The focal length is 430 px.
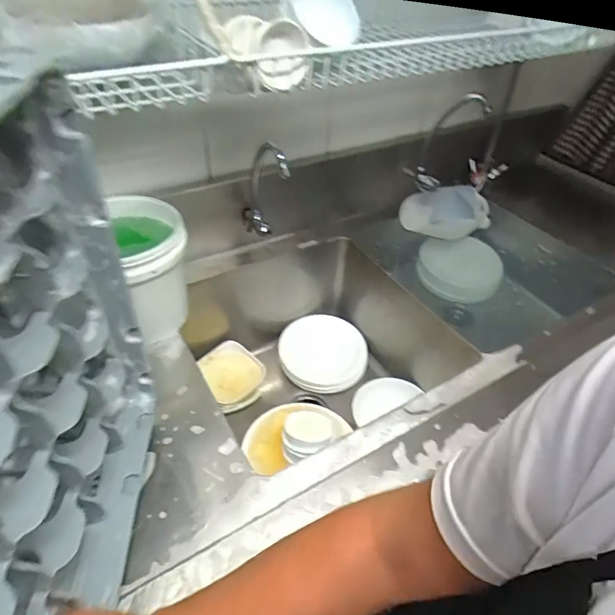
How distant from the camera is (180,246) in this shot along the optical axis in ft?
2.432

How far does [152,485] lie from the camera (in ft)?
2.044

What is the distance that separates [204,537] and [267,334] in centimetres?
75.5

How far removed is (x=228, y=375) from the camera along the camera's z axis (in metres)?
1.094

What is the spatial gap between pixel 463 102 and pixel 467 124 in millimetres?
166

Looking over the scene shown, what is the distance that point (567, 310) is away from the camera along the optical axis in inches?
44.26

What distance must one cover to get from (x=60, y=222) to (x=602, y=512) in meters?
0.504

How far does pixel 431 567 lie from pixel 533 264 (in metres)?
1.028

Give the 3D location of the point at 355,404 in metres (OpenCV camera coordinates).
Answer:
(0.120, 0.243, 1.080)

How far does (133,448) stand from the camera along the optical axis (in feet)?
2.037

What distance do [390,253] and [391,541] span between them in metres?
0.907

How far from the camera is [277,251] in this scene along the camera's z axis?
3.560 feet

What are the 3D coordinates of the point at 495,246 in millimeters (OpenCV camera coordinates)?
(569, -185, 1297)

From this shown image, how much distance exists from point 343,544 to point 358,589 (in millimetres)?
34

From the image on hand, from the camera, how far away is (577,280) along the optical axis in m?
1.131

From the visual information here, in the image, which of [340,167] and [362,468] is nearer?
[362,468]

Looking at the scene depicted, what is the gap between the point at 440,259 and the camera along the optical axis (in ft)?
4.015

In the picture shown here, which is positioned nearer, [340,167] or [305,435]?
[305,435]

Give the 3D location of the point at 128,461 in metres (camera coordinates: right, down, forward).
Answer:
(-0.253, 0.218, 0.608)

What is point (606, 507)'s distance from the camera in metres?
0.206

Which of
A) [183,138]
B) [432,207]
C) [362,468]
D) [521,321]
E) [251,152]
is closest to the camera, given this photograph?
[362,468]

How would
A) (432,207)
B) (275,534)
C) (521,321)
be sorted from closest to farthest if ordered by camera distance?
(275,534) < (521,321) < (432,207)

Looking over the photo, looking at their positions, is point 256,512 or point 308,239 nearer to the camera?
point 256,512
